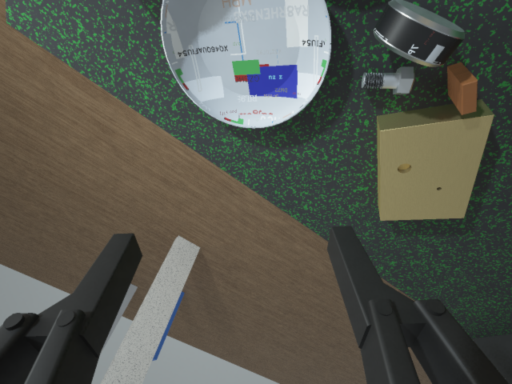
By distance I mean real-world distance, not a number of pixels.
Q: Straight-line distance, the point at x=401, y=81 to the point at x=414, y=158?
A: 11.6 cm
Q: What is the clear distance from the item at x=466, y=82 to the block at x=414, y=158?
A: 1.6 cm
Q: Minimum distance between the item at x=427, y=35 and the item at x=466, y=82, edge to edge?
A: 3.2 cm
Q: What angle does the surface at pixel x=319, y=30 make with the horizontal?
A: 32 degrees
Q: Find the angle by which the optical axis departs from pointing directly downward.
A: 46 degrees
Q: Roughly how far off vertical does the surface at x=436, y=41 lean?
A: 81 degrees
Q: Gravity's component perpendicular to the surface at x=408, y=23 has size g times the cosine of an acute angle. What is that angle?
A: 35 degrees
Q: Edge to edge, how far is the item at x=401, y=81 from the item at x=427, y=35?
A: 1.9 cm
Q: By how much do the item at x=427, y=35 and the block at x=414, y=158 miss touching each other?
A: 7.9 cm
